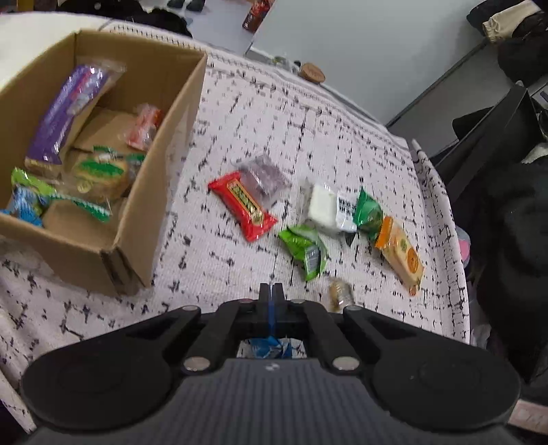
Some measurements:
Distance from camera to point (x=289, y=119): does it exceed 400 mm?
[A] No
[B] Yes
A
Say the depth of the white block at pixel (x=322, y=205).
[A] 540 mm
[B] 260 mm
B
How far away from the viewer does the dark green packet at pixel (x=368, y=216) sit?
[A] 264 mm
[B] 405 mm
A
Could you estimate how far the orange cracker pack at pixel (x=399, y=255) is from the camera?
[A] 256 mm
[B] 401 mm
A
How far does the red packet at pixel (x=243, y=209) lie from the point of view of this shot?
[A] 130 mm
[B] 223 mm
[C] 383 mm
B
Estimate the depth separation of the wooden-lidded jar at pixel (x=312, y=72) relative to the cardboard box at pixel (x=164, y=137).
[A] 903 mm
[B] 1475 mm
A
